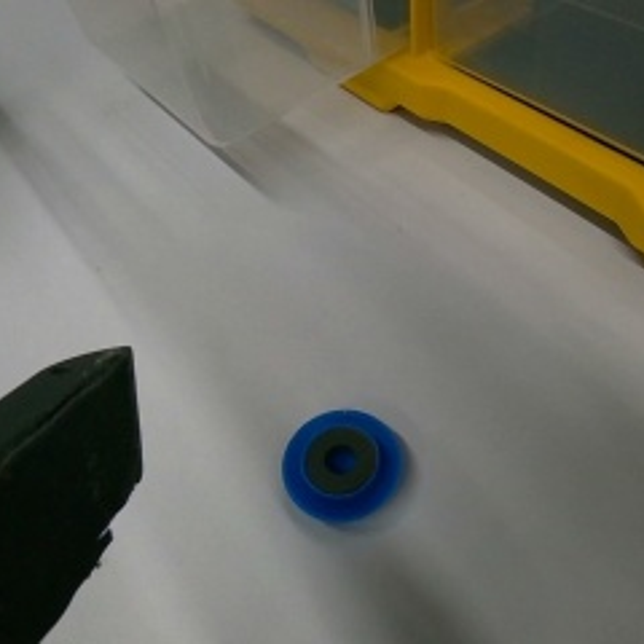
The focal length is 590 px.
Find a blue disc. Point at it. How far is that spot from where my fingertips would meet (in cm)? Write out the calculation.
Where the fingertips would meet: at (410, 355), depth ~ 11.2 cm
Blue disc: at (342, 460), depth ~ 14.6 cm
Ahead = object depth - fingertip depth = 14.6 - 11.2 = 3.4 cm
Right of the fingertips ~ -1.4 cm
Down from the fingertips ~ 2.8 cm
Distance = sqrt(ahead**2 + right**2 + down**2) = sqrt(3.4**2 + (-1.4)**2 + 2.8**2) = 4.6 cm
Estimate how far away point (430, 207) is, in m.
0.20
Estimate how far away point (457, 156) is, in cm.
22.0
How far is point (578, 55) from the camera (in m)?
0.17
